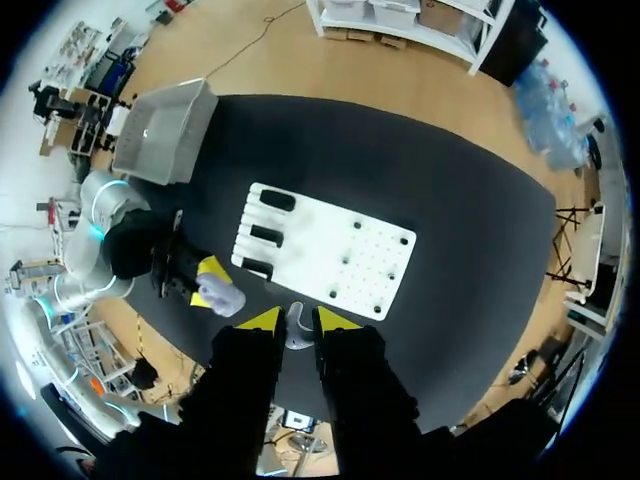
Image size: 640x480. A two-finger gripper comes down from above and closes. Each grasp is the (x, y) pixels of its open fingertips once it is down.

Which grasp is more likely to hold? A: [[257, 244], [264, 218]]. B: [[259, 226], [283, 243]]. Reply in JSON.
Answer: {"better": "A", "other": "too_narrow"}

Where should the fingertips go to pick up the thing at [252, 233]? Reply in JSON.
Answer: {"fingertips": [[268, 246], [275, 223]]}

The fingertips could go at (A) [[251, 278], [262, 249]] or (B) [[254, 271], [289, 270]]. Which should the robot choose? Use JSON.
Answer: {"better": "A", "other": "finger_hits_object"}

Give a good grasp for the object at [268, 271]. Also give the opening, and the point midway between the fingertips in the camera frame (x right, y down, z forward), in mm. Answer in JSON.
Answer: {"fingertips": [[258, 275], [264, 255]], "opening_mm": 40, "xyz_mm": [-80, 57, 363]}

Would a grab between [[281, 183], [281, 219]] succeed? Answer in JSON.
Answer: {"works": true}

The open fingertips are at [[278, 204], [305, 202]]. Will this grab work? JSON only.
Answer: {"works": false, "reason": "finger_hits_object"}

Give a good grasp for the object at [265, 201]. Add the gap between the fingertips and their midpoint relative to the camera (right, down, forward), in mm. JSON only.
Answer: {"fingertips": [[277, 214], [285, 187]], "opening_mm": 47, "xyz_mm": [-43, -54, 350]}

